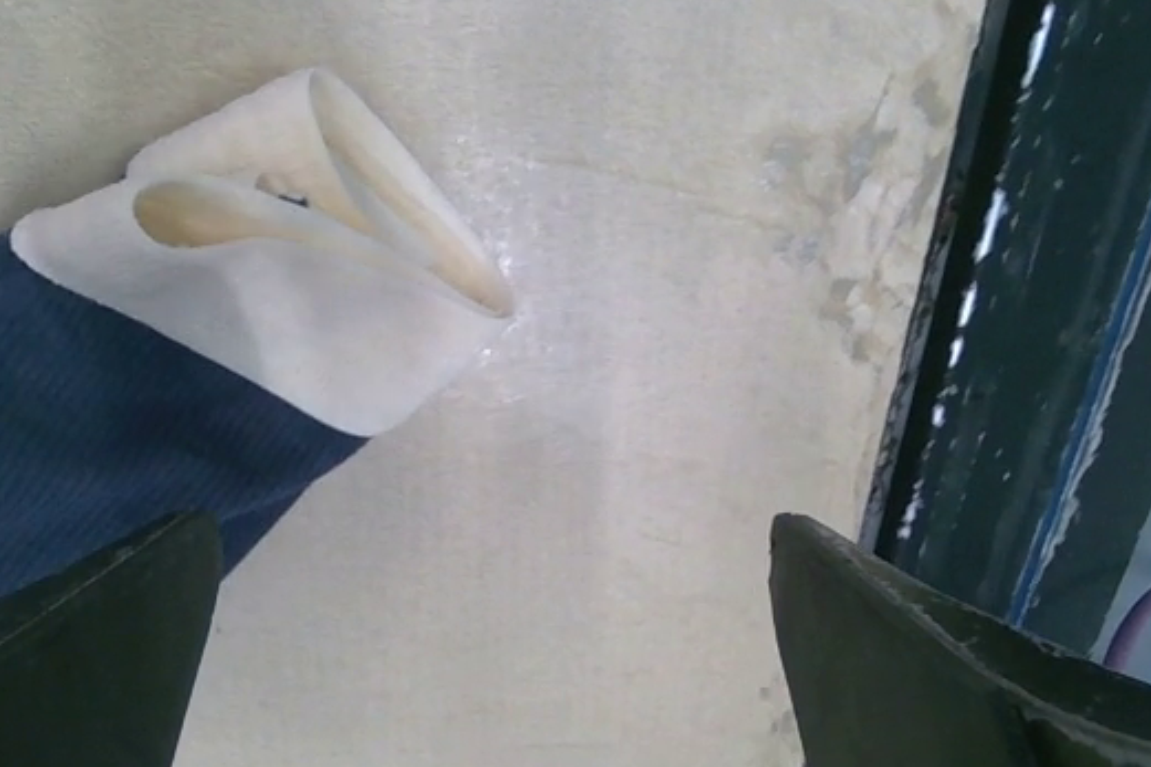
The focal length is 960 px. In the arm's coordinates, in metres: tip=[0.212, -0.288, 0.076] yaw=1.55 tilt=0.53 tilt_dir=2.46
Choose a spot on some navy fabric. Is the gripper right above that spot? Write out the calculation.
Navy fabric: pixel (40, 429)
Where the gripper would land: (426, 417)
Offset right in the image ≈ -0.066 m
Offset up in the image ≈ 0.008 m
Image right, in the arm's axes = (cos(yaw), sin(yaw)) = (cos(1.55), sin(1.55)) = (0.021, 1.000)
Image up, in the arm's axes = (-sin(yaw), cos(yaw)) = (-1.000, 0.021)
Move = offset right · image right + offset up · image up = -0.066 · (0.021, 1.000) + 0.008 · (-1.000, 0.021) = (-0.009, -0.066) m
Goal = tip + move = (0.212, -0.288) + (-0.009, -0.066) = (0.203, -0.354) m
Length of the move = √((-0.009)² + (-0.066)²) = 0.067 m
Lined up (within 0.02 m)? 0.067 ≥ 0.02, so no
